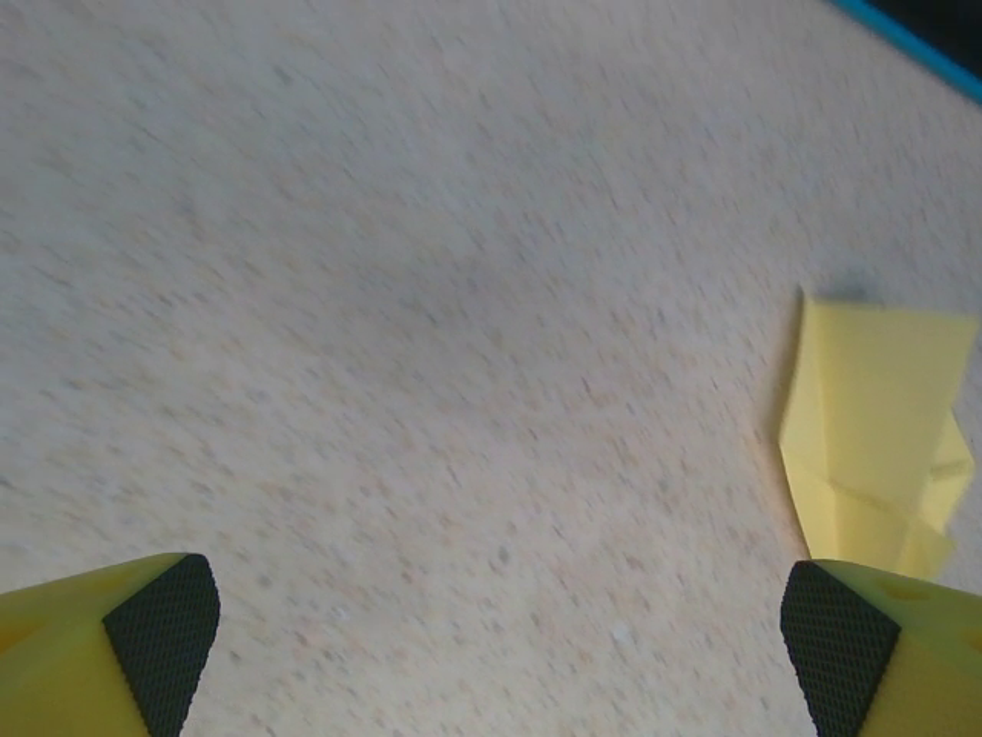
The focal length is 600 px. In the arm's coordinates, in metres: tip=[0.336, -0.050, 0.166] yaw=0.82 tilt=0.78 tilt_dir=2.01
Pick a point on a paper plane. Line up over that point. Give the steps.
Paper plane: pixel (875, 446)
Where the gripper would land: (368, 542)
Offset right in the image ≈ 0.247 m
Offset up in the image ≈ 0.045 m
Image right, in the arm's axes = (cos(yaw), sin(yaw)) = (cos(0.82), sin(0.82)) = (0.682, 0.731)
Image up, in the arm's axes = (-sin(yaw), cos(yaw)) = (-0.731, 0.682)
Move = offset right · image right + offset up · image up = 0.247 · (0.682, 0.731) + 0.045 · (-0.731, 0.682) = (0.136, 0.211) m
Goal = tip + move = (0.336, -0.050) + (0.136, 0.211) = (0.472, 0.161) m
Distance to move = √(0.136² + 0.211²) = 0.251 m
Lined up before moving (within 0.02 m)? 0.251 ≥ 0.02, so no
